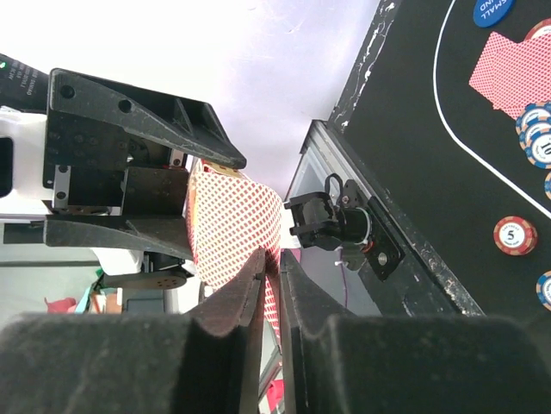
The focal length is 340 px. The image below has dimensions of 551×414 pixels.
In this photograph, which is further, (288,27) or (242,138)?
(242,138)

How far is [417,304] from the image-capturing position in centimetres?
48.9

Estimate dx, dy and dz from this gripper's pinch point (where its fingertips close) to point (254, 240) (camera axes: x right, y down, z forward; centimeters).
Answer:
(-0.8, -0.7, 0.1)

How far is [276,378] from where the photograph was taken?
0.948 m

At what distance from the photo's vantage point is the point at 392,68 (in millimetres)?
557

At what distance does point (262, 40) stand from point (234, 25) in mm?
59

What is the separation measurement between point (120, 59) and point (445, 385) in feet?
2.304

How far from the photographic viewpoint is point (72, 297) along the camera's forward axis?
263.0 centimetres

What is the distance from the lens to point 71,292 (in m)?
2.656

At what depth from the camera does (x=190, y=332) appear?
0.122 ft

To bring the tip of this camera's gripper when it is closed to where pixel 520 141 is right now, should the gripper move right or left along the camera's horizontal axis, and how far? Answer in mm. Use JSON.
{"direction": "right", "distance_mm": 262}

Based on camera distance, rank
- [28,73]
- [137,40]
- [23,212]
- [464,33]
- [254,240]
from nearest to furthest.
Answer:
[254,240] < [28,73] < [464,33] < [137,40] < [23,212]

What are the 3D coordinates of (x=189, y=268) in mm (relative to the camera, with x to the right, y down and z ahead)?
(-142, 96, 556)

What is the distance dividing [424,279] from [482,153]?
189 millimetres

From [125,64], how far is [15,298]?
273.4 centimetres

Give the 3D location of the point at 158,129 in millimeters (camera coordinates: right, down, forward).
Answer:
(-72, -49, 206)

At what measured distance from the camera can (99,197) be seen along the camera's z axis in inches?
9.57

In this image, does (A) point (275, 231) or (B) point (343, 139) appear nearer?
(A) point (275, 231)

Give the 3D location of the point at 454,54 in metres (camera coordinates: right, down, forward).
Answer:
(0.238, -0.207, 0.446)

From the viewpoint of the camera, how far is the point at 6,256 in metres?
2.776

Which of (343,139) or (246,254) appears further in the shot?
(343,139)

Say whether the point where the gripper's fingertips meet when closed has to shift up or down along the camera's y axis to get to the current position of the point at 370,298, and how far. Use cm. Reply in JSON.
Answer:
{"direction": "down", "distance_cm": 13.4}

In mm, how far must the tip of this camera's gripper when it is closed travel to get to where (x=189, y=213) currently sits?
93

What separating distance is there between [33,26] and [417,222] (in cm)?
67.6

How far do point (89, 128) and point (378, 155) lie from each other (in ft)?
1.558

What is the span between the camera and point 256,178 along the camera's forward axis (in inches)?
34.46

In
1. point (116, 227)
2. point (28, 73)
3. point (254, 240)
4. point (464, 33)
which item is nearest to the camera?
point (254, 240)
